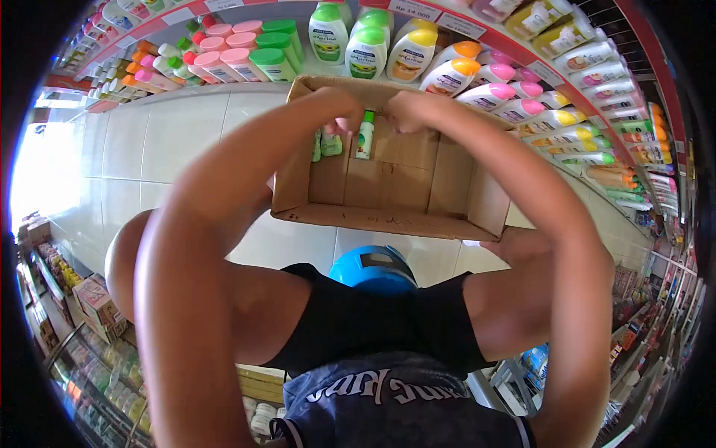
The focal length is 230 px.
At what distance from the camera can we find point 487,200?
0.522 m

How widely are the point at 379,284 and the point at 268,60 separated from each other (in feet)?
1.682

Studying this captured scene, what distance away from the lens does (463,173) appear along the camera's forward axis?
24.94 inches

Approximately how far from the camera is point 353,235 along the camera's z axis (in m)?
0.674

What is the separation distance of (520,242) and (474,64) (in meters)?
0.366

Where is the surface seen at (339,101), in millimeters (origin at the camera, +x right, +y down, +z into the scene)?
(-32, -164, 270)

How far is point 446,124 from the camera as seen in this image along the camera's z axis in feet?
0.837

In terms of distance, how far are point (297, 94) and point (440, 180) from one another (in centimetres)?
45.8

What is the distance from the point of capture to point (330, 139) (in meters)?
0.564

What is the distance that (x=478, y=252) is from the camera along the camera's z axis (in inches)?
27.17

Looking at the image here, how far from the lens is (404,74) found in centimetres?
41.5

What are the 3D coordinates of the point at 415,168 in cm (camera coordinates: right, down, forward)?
(14.8, -16.1, 62.6)

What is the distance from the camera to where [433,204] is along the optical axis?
0.652m

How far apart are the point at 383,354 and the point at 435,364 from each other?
0.296 feet

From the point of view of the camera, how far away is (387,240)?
69.0 centimetres

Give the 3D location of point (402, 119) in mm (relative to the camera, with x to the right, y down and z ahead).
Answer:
(60, -162, 319)
